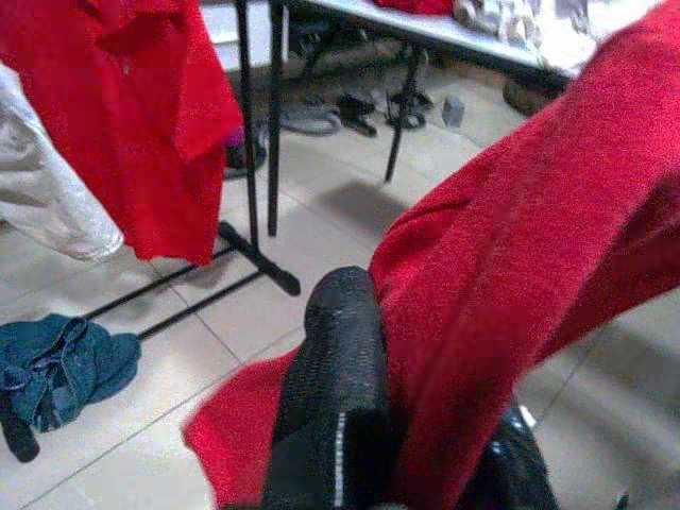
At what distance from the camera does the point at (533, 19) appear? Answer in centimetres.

Somewhere near 68.1 cm.

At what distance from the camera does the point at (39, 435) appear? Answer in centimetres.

Somewhere near 85.5 cm.

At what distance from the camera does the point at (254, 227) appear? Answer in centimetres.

Somewhere near 120.5 cm.

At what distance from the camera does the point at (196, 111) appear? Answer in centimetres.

Somewhere near 76.3 cm.

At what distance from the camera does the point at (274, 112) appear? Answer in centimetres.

Somewhere near 109.7 cm.

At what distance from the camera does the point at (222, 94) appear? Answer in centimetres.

Somewhere near 77.6 cm.

